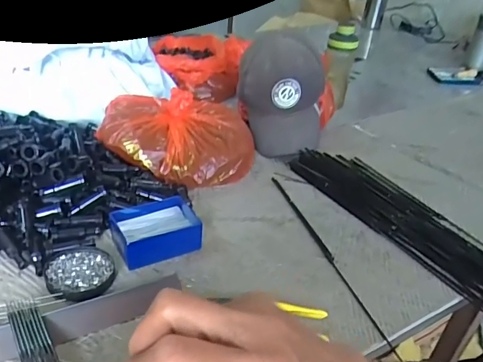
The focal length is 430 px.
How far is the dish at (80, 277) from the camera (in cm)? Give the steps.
Edge pixels: (43, 274), (116, 274)
Physical size ≈ 9.3 cm
Apparent size = 116 - 43 = 73 px
Distance from the camera = focal length × physical size / apparent size = 430 × 9.3 / 73 = 54.8 cm
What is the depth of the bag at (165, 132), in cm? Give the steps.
Edge pixels: (105, 108), (253, 163)
Physical size ≈ 27.4 cm
Apparent size = √((253 - 105)² + (163 - 108)²) = 158 px
Distance from the camera = focal length × physical size / apparent size = 430 × 27.4 / 158 = 74.6 cm
